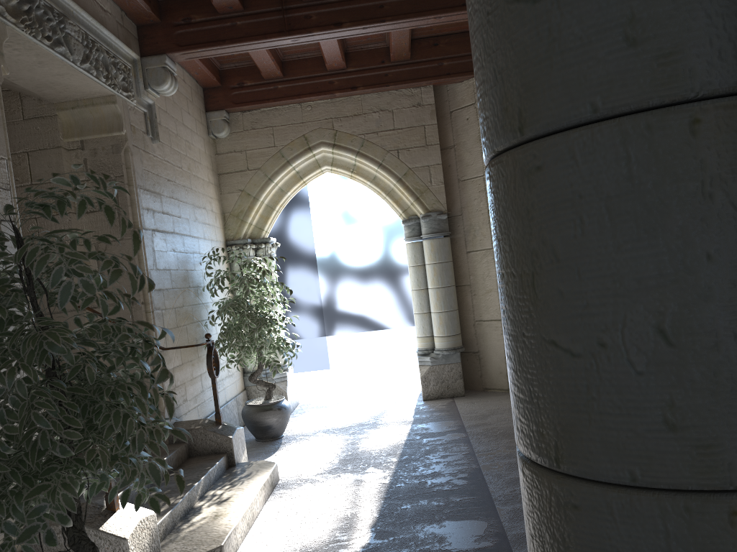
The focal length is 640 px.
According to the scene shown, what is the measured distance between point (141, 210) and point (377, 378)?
13.9 ft

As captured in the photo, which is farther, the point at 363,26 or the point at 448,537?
the point at 363,26

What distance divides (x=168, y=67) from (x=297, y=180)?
76.5 inches

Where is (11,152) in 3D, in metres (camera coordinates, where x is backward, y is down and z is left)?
(-4.00, -0.97, 2.24)

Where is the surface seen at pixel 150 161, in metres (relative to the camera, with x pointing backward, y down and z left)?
(-4.41, -1.00, 1.50)

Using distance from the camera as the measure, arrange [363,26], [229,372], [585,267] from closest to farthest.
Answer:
1. [585,267]
2. [363,26]
3. [229,372]

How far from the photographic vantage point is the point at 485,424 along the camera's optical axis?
4.88 m

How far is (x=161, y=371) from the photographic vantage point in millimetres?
1761

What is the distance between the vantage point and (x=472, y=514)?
3.13m

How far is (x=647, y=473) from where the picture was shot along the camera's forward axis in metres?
0.40

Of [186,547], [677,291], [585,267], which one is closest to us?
[677,291]

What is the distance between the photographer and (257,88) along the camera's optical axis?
232 inches

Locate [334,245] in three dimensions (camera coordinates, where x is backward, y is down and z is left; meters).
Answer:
(-7.93, -0.75, 0.43)

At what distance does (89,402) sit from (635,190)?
1770mm

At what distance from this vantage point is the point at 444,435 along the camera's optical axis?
4707 millimetres

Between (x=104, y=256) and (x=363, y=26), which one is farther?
(x=363, y=26)

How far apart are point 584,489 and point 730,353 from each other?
129mm

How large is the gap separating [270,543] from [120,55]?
3112 mm

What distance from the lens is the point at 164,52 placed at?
4.43 meters

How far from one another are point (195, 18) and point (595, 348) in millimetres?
4678

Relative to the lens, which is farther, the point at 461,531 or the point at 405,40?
the point at 405,40

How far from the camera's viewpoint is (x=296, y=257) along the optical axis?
7959 mm

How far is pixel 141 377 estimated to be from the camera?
2.17 m
